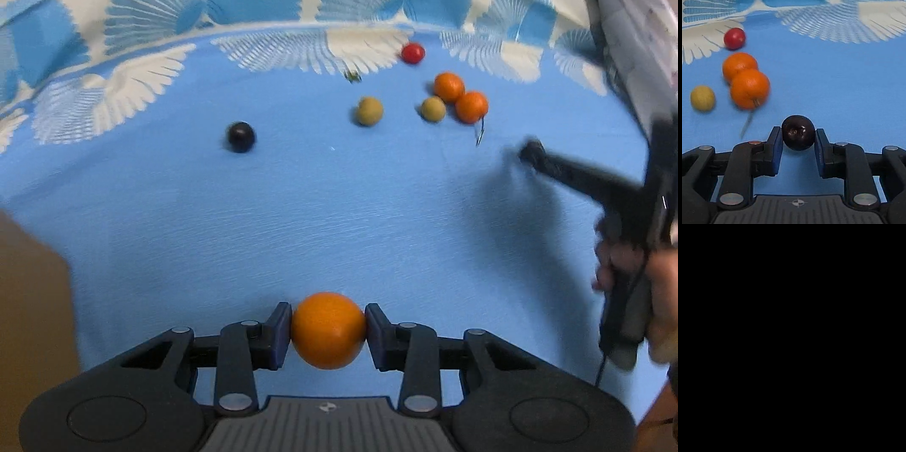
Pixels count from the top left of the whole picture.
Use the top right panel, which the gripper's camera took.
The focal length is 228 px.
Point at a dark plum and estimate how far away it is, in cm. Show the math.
Position in the image: (797, 132)
Opposite edges: (798, 115), (798, 150)
Span in pixels = 150 - 115 = 35 px
Physical span: about 2.2 cm
Depth = focal length * physical span / span in pixels = 228 * 2.2 / 35 = 14.3 cm
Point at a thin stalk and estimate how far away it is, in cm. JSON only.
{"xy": [748, 119], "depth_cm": 20.4}
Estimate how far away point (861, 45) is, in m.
0.295
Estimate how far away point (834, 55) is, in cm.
27.9
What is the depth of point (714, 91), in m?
0.233
